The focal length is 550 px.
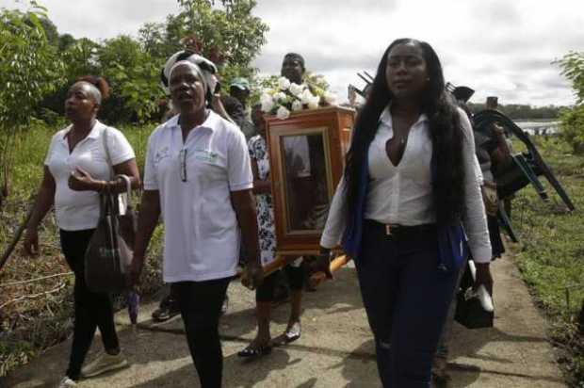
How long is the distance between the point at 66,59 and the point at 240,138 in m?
7.40

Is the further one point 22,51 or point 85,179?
point 22,51

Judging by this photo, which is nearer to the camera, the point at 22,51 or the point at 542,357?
the point at 542,357

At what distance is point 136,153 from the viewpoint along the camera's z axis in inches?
376

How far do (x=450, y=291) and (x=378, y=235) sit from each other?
1.21 ft

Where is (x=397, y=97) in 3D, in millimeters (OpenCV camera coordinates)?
(447, -411, 2324)

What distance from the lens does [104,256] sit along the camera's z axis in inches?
117

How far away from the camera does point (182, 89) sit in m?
2.56

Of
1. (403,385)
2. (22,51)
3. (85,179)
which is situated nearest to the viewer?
(403,385)

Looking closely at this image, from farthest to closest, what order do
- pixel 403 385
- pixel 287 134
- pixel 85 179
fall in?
pixel 287 134 > pixel 85 179 > pixel 403 385

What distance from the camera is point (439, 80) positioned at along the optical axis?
7.51 feet

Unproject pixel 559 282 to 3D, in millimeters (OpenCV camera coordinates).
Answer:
(2432, 802, 4973)

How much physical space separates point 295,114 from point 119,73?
5967 mm

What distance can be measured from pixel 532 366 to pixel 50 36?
31.7m

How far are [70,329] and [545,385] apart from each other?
3.34 meters

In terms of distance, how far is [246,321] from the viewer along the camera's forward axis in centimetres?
430

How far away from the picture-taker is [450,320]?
10.3 ft

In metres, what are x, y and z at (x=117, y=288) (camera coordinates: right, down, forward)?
(-0.95, 0.52, 2.98)

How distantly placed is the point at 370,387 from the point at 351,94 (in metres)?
2.03

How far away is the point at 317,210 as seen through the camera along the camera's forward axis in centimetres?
357

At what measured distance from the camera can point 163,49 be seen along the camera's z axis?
45.0 feet

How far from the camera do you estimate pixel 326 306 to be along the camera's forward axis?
15.0 feet
